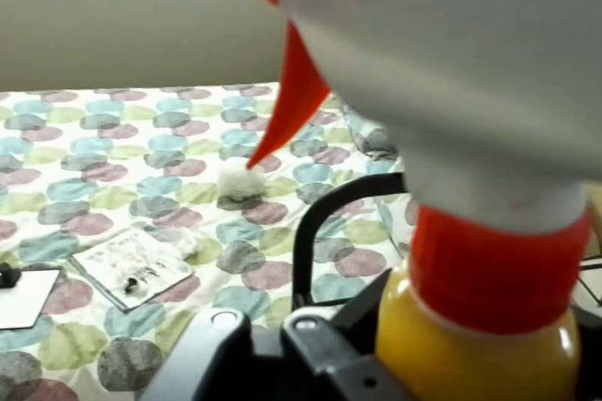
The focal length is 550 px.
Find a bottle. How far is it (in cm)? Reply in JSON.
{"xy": [476, 332], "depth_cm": 10.6}
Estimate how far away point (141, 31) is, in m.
2.626
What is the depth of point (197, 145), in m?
1.890
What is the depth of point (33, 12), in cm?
247.9
